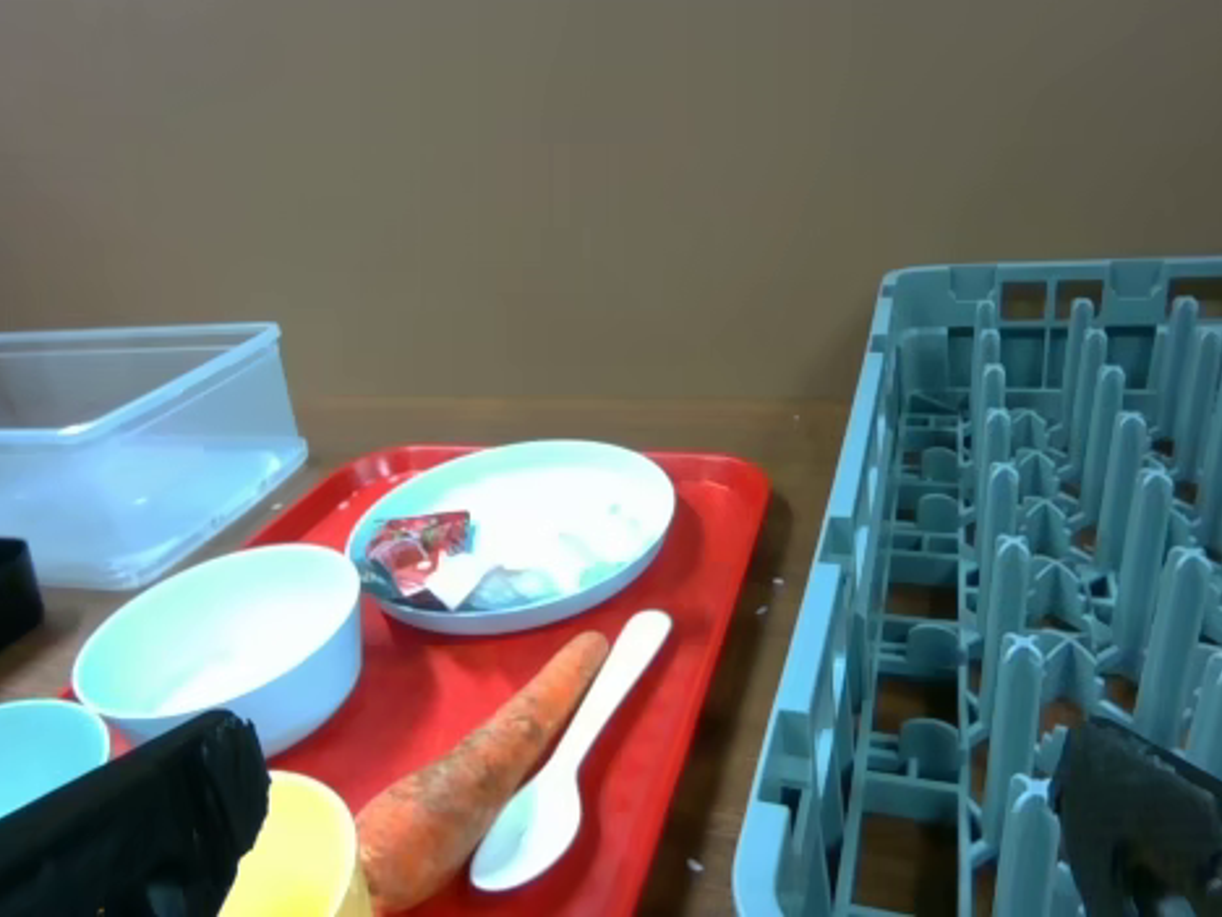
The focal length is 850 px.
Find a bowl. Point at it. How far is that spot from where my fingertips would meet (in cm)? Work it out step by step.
Where the fingertips would meet: at (653, 756), depth: about 9.5 cm
Bowl: at (236, 638), depth: about 40.8 cm
Forward = object depth - fingertip depth = 40.8 - 9.5 = 31.3 cm
Right of the fingertips: about -20.3 cm
Down from the fingertips: about 5.9 cm
Total distance = sqrt(forward^2 + right^2 + down^2) = sqrt(31.3^2 + (-20.3)^2 + 5.9^2) = 37.8 cm
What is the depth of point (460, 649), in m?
0.405
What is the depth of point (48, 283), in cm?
78.2
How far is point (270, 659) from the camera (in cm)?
40.2
